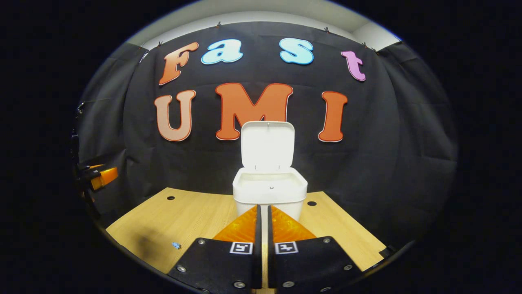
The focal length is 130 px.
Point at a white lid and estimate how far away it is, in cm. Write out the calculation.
Position in the image: (267, 136)
Edges: (241, 144), (293, 146)
Size in the image = √((293 − 241)² + (146 − 144)²) = 52 px
Actual size ≈ 18.2 cm
Depth = focal length × actual size / size in the image = 130 × 18.2 / 52 = 45.5 cm
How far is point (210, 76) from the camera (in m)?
0.500
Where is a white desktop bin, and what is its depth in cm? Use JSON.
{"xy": [265, 174], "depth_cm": 43.8}
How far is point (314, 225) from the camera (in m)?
0.428
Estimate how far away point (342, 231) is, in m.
0.343
